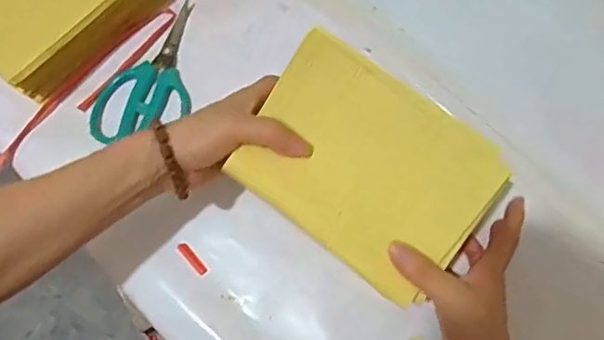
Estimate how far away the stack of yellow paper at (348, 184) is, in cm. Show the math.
Endpoints: (265, 102), (466, 239)
True size ≈ 17.0 cm
Apparent size = √((466 − 265)² + (239 − 102)²) = 243 px
Focal length ≈ 570 px
Distance from the camera = focal length × true size ÷ apparent size = 570 × 17.0 ÷ 243 = 39.9 cm
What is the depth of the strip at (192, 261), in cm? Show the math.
Endpoints: (179, 244), (205, 274)
True size ≈ 3.3 cm
Apparent size = √((205 − 179)² + (274 − 244)²) = 40 px
Distance from the camera = focal length × true size ÷ apparent size = 570 × 3.3 ÷ 40 = 47.0 cm
